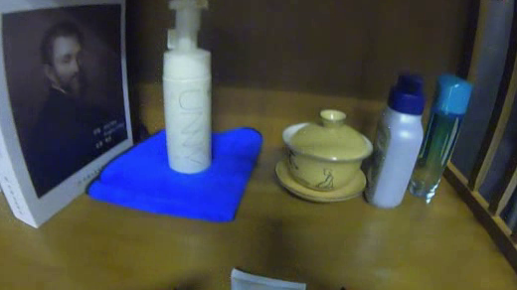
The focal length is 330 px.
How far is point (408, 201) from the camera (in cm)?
30.4
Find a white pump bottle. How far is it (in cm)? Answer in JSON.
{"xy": [186, 61], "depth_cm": 26.0}
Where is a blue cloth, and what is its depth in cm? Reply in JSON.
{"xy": [137, 183], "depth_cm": 27.1}
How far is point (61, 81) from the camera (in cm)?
22.9
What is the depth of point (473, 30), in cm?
28.5
